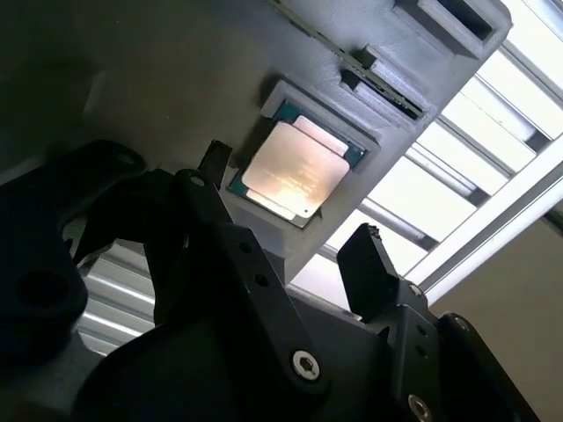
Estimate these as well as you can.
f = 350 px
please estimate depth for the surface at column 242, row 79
15.8 cm
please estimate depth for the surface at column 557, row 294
134.6 cm
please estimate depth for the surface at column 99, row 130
16.9 cm
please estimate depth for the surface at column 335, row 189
18.5 cm
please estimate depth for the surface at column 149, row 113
16.5 cm
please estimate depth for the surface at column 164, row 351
6.3 cm
